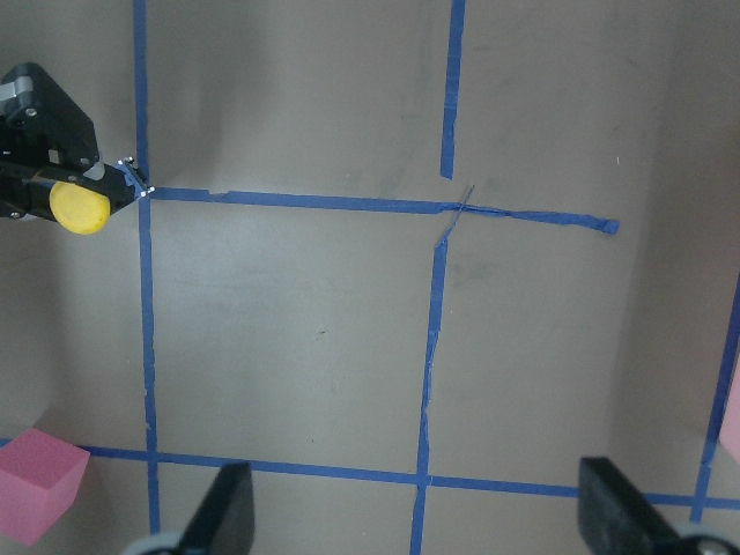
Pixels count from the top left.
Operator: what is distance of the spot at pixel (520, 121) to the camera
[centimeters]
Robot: 40
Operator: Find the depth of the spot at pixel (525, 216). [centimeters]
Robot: 42
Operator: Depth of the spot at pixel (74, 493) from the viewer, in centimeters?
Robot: 48
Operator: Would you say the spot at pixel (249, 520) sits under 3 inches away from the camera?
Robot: no
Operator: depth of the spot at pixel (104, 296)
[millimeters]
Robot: 455
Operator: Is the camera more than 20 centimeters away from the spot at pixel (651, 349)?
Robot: yes
